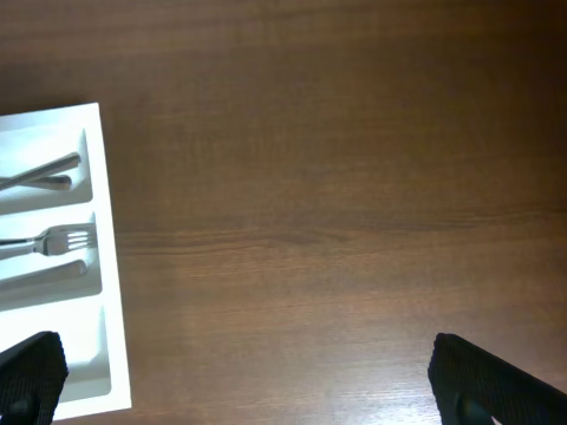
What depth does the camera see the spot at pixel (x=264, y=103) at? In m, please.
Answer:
0.507 meters
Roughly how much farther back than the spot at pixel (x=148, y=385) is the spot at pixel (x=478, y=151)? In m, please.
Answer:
0.118 meters
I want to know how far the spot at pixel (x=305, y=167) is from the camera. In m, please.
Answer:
0.500 meters
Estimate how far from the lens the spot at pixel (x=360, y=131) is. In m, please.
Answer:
0.521 meters
